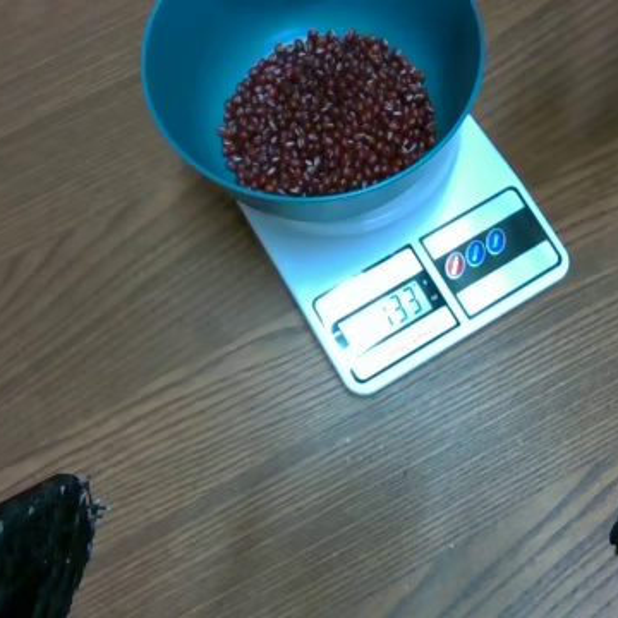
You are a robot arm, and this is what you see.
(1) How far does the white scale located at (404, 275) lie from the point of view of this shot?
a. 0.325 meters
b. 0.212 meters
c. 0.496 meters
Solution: a
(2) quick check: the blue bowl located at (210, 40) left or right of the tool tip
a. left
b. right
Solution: a
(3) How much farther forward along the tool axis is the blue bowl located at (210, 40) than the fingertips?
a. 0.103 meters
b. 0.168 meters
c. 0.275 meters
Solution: c
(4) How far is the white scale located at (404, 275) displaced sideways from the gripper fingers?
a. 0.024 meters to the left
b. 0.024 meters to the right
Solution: b
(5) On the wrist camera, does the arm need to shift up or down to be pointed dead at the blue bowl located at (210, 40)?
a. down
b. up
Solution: b
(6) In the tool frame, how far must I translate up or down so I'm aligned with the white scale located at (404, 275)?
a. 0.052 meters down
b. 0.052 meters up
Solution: a
